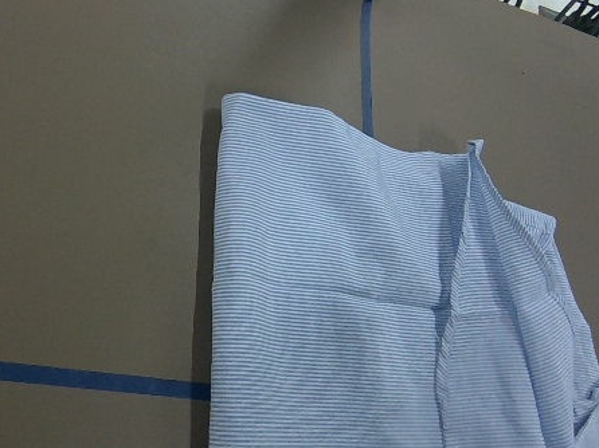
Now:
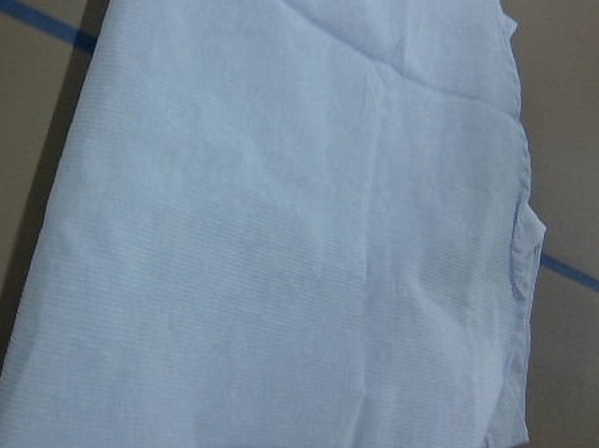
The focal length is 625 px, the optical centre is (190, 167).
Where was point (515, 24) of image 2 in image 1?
[554, 220]
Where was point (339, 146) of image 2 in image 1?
[426, 406]
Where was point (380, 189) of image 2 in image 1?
[473, 435]
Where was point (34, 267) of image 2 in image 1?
out of view
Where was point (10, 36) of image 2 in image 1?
[141, 411]
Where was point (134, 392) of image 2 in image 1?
out of view
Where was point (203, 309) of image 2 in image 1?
out of view
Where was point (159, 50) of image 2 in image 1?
[259, 382]
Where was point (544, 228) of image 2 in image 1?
out of view
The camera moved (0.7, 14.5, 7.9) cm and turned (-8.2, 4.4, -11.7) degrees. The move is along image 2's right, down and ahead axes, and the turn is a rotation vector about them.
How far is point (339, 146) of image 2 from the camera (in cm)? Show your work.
In image 1: (426, 406)
Lens distortion: small
Corrected for the turn = (426, 406) rotated by (8.2, -4.4, 11.7) degrees = (323, 339)
Parallax in y = 339 - 146 = 193 px
Pixels from centre = 339 - 167 = 172 px
Depth = (focal length · move down - pixels from centre · move ahead) / parallax = (625 · 14.5 - 172 · 7.9) / 193 = (9062.5 - 1358.8) / 193 = 7703.7 / 193 = 39.9 cm
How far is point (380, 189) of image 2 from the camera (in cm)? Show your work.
In image 1: (473, 435)
Lens distortion: small
Corrected for the turn = (473, 435) rotated by (8.2, -4.4, 11.7) degrees = (358, 372)
Parallax in y = 372 - 189 = 183 px
Pixels from centre = 372 - 167 = 205 px
Depth = (focal length · move down - pixels from centre · move ahead) / parallax = (625 · 14.5 - 205 · 7.9) / 183 = (9062.5 - 1619.5) / 183 = 7443 / 183 = 40.7 cm
